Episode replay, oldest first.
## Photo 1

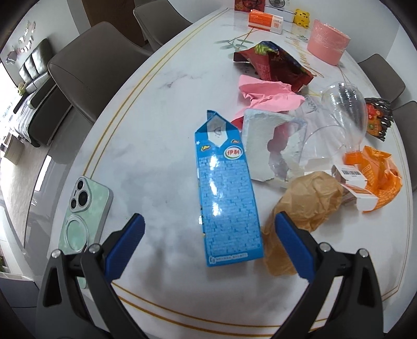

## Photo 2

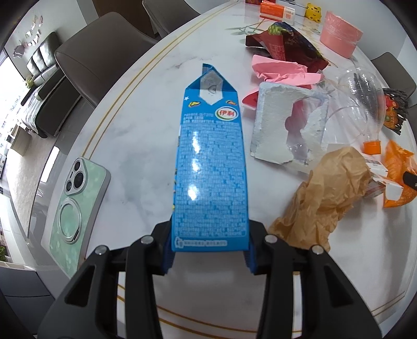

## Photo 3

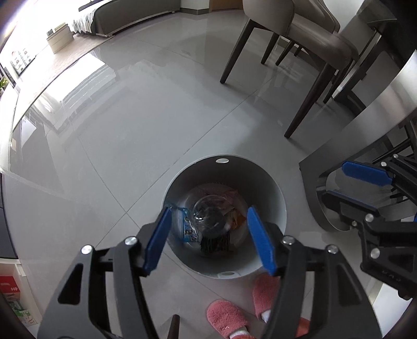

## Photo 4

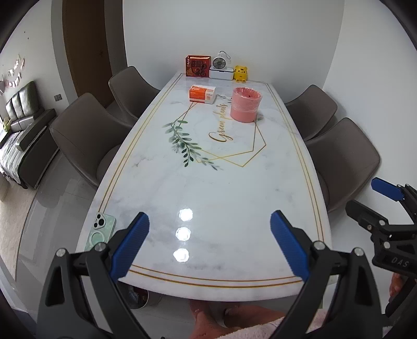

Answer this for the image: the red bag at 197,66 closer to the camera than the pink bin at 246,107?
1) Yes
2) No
2) No
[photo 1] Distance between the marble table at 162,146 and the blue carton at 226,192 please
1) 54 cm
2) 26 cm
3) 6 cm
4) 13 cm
4) 13 cm
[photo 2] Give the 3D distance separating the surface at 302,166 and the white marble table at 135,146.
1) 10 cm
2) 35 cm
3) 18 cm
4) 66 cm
3) 18 cm
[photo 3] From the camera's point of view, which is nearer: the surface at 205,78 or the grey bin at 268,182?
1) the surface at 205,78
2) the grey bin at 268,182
2) the grey bin at 268,182
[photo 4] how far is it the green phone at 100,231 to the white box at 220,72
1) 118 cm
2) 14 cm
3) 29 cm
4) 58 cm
1) 118 cm
